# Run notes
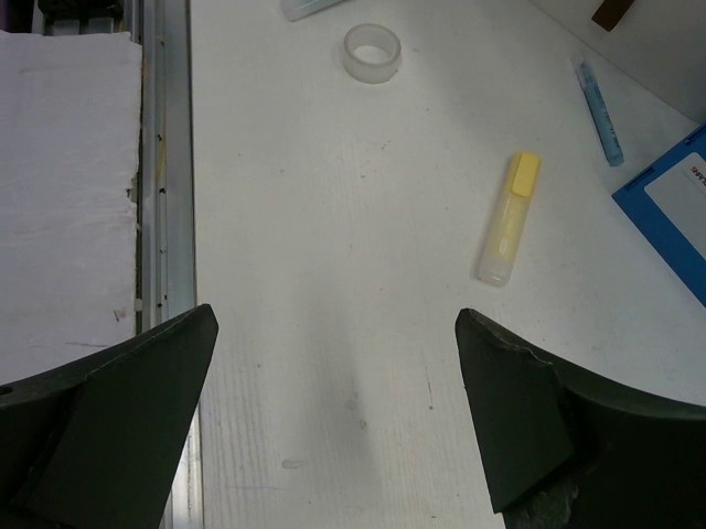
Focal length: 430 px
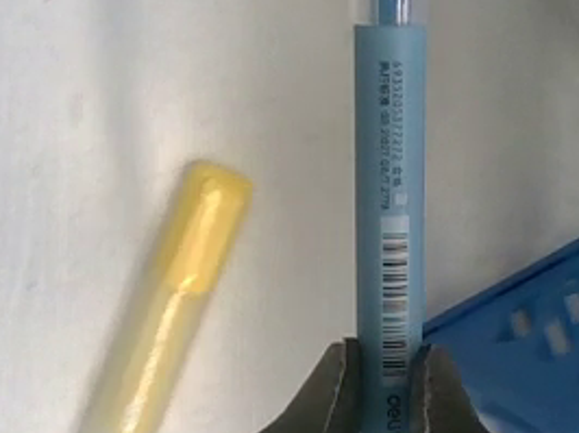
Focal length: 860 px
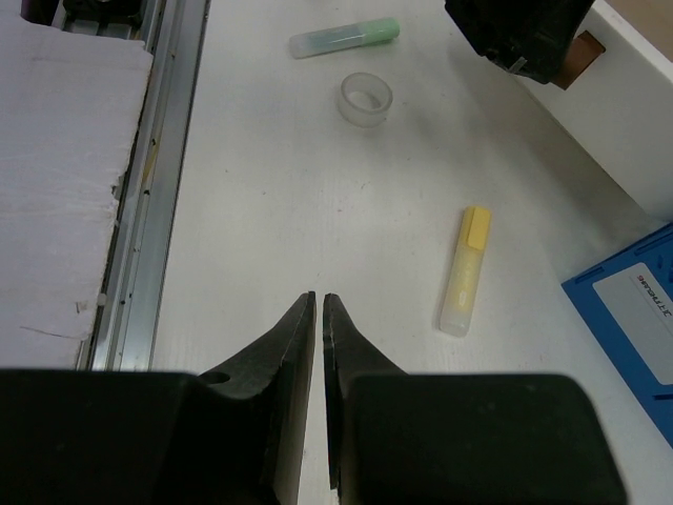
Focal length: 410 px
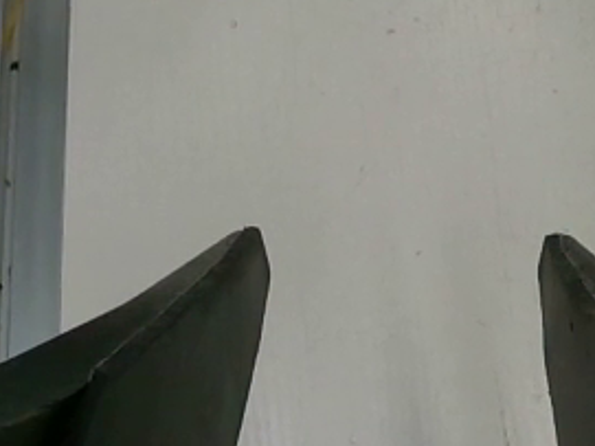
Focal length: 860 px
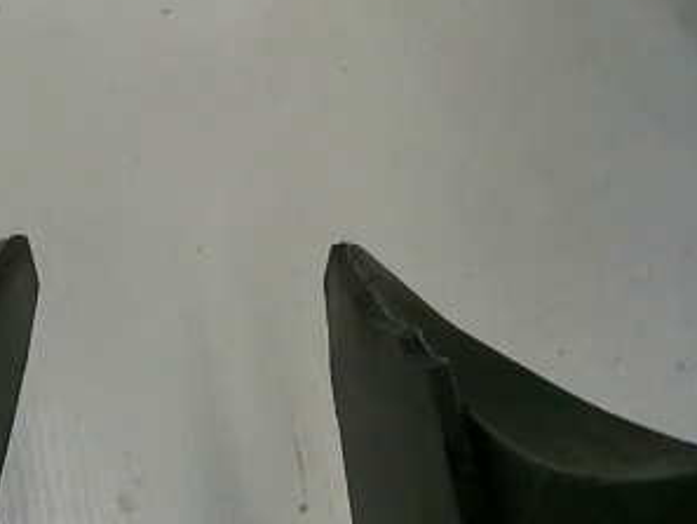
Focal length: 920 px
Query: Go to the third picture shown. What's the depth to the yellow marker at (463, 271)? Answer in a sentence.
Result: Measured from the camera, the yellow marker at (463, 271) is 13in away.
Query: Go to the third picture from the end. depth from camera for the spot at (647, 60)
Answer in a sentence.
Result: Judging by eye, the spot at (647, 60) is 10in from the camera.
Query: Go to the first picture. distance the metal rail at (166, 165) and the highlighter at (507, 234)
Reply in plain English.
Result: Straight-line distance, the metal rail at (166, 165) to the highlighter at (507, 234): 11in.
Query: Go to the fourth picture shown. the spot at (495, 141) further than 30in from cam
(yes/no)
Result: No
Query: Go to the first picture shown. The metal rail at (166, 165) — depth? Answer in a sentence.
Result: Relative to the camera, the metal rail at (166, 165) sits at a depth of 14in.
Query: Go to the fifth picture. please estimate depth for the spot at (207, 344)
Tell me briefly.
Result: The depth of the spot at (207, 344) is 12in.
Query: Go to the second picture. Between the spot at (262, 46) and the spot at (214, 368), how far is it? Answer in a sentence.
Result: The spot at (262, 46) lies at a distance from the spot at (214, 368) of about 5in.
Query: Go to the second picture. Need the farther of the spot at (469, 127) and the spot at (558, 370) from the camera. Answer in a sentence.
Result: In terms of distance to the camera, between the spot at (469, 127) and the spot at (558, 370) the larger belongs to the spot at (469, 127).
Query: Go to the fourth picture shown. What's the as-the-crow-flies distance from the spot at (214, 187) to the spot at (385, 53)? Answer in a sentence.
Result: The real-world distance between the spot at (214, 187) and the spot at (385, 53) is approximately 3in.
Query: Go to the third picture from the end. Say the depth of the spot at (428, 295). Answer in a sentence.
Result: Relative to the camera, the spot at (428, 295) sits at a depth of 13in.
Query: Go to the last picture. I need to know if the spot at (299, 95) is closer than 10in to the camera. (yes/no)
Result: No
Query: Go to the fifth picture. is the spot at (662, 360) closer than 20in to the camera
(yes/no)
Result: Yes
